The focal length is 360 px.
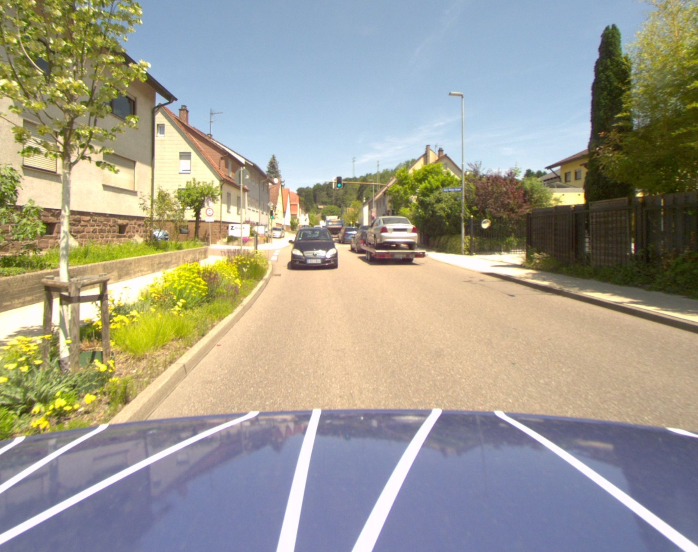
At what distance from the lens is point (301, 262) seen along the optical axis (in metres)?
12.8

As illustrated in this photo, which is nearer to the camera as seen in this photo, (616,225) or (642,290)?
(642,290)

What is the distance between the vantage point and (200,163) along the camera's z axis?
24687 millimetres

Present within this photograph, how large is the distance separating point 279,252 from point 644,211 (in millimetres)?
18568

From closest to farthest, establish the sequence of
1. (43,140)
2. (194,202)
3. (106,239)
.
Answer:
(43,140), (106,239), (194,202)

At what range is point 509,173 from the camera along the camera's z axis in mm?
18099

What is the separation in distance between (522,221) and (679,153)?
1064 centimetres

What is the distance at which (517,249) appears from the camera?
1842cm

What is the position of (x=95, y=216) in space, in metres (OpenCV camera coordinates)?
(-8.91, -2.03, 11.50)

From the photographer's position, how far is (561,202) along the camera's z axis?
18205 mm

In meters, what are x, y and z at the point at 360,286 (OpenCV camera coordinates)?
(0.25, 0.27, 10.23)

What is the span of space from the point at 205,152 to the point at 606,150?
2482 centimetres

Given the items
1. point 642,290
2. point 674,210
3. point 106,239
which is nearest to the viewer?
point 674,210

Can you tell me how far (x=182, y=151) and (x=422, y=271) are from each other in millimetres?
20634

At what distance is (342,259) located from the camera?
59.9 ft

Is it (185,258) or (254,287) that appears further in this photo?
(185,258)

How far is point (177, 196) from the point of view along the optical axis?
71.0 ft

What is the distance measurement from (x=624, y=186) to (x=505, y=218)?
352 inches

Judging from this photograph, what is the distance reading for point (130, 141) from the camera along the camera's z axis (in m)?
3.47

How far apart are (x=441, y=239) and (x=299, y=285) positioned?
45.3 ft

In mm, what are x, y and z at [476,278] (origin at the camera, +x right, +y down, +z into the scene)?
(3945, 29, 11760)

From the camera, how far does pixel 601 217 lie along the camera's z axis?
30.9ft

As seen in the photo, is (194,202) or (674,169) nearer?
(674,169)
